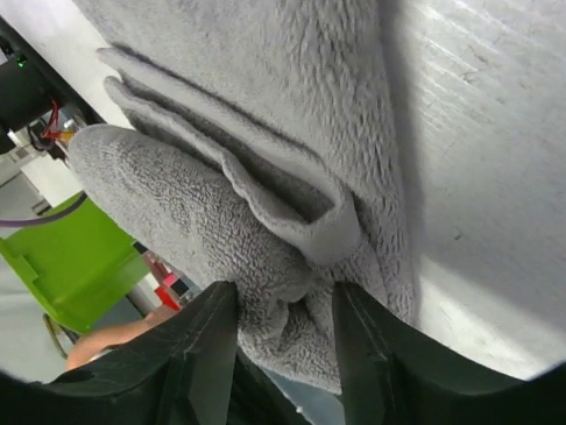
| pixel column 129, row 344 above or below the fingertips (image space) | Below |
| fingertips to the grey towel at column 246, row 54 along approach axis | 0.036 m |
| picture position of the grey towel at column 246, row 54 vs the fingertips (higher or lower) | Higher |
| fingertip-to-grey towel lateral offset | Left: 0.008 m |
